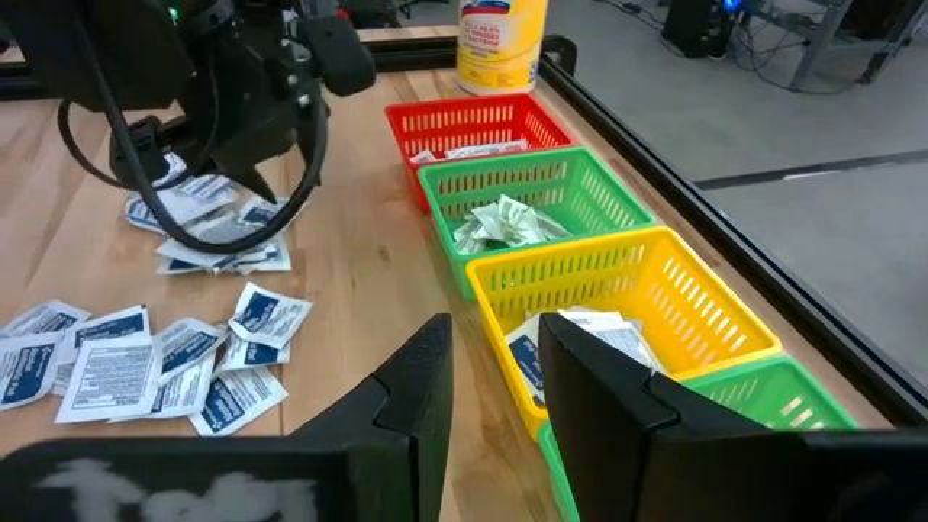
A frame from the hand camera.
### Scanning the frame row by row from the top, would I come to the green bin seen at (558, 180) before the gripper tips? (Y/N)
Y

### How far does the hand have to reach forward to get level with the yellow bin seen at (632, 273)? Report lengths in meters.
0.228m

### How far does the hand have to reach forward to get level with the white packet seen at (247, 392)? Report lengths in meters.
0.142m

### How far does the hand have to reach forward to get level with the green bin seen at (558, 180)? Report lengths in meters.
0.323m

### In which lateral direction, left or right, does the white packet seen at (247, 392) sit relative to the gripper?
Left

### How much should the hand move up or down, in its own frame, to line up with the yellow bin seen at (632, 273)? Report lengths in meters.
0.078m down

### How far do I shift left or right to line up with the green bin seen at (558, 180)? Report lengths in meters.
0.075m to the right

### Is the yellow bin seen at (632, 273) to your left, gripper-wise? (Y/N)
N

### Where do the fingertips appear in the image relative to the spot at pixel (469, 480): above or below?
Above

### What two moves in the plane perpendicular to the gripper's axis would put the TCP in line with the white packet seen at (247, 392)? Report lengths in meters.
0.142m to the left, 0.120m down

